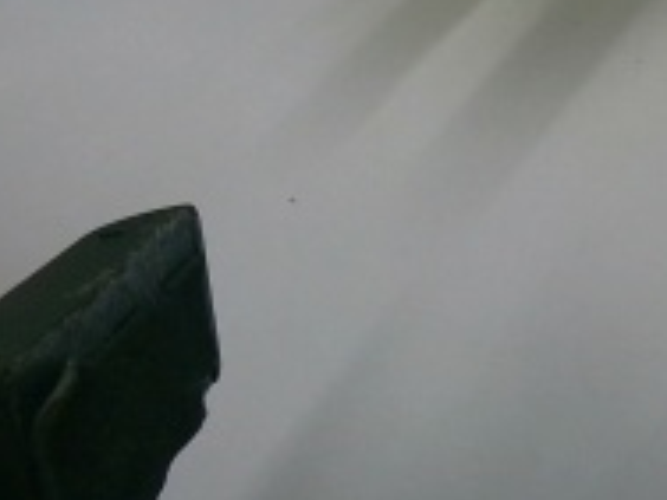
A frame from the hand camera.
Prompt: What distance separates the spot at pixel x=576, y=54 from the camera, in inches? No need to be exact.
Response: Approximately 9 in.

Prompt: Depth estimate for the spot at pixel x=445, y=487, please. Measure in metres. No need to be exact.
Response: Approximately 0.14 m.

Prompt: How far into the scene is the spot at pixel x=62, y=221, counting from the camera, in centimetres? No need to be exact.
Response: Approximately 25 cm.

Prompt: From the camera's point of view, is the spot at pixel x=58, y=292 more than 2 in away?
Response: Yes.

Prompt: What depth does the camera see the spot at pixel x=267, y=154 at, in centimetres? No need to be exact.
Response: Approximately 24 cm.

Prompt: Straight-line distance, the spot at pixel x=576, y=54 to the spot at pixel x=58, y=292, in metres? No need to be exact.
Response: Approximately 0.18 m.

